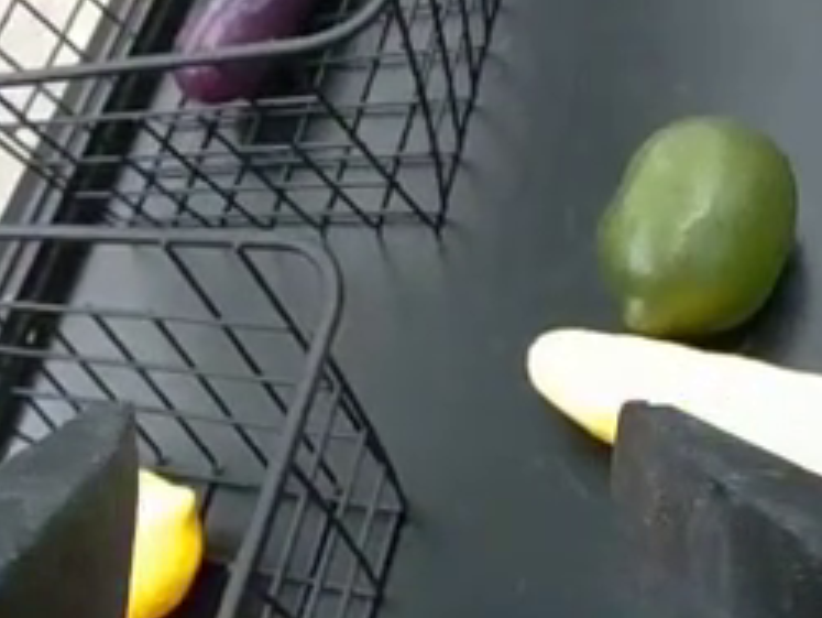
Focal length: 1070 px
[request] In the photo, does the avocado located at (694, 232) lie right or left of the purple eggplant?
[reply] right
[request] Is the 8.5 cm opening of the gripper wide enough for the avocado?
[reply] yes
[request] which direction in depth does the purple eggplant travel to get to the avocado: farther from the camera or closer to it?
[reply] closer
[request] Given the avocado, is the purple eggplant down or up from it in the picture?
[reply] up
